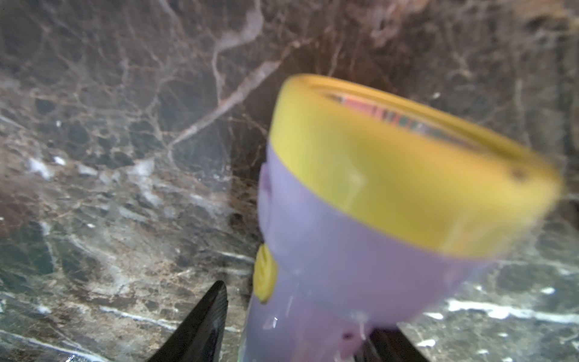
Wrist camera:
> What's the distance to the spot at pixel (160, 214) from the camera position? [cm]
8.5 centimetres.
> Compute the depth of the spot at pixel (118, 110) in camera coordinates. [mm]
67 millimetres.
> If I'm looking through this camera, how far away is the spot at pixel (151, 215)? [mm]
85 millimetres.
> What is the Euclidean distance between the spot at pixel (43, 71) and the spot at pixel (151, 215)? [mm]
55 millimetres.
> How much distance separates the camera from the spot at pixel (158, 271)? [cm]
10.0 centimetres.
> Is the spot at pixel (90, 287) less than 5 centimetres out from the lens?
No.
